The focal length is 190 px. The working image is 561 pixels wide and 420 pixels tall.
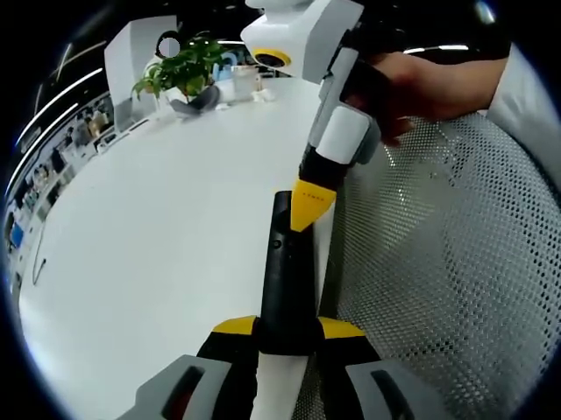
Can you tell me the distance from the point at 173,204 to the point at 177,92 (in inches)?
21.79

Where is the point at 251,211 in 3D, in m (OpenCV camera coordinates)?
(-0.041, -0.015, 0.189)

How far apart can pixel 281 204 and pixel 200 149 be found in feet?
0.80

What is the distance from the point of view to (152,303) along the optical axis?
4.79 inches

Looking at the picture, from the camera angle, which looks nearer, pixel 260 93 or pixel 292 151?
pixel 292 151

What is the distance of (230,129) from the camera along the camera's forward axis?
0.34 m

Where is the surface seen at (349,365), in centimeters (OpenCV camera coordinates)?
(2.3, 5.5, 5.5)

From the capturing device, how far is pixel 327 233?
169 millimetres

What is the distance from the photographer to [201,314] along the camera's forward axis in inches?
4.75

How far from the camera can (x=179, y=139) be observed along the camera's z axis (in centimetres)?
34.5

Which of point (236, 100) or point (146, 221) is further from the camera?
point (236, 100)

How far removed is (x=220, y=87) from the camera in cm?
47.2

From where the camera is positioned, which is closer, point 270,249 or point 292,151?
point 270,249

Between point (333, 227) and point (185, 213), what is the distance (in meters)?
0.17

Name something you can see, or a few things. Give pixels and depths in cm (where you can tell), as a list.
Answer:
- green potted plant (182,68)
- large white oval meeting table (158,235): 17.0 cm
- white perforated mesh chair (457,255)

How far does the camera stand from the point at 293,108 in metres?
0.44

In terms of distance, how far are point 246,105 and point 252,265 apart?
21.46 inches

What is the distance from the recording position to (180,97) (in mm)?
450
